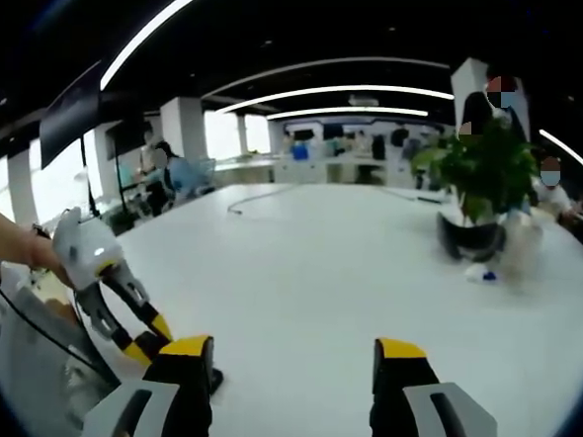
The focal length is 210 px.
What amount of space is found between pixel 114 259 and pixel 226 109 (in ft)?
16.806

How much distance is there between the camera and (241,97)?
410.3 cm

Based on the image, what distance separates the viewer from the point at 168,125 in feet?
10.177

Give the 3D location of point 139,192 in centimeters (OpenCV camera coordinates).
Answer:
(-166.5, -33.0, 185.8)

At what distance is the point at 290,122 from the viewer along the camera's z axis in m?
4.871

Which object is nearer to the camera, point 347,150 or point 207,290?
point 207,290

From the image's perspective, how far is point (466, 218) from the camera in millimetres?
372

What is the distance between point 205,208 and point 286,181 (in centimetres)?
199.2

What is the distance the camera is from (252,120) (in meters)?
4.808

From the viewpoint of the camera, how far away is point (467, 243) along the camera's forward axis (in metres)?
0.340

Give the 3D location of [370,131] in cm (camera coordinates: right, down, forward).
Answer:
(185.3, -211.9, 444.2)

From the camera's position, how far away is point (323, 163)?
2569 mm

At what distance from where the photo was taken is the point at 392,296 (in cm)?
28.1

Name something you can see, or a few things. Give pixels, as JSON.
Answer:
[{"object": "bare forearm", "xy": [8, 243]}, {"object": "potted plant", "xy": [481, 196]}]

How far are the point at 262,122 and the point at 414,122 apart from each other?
3.712 m

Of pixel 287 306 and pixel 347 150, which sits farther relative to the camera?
pixel 347 150

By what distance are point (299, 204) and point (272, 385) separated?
66.4 centimetres

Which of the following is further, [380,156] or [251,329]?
[380,156]
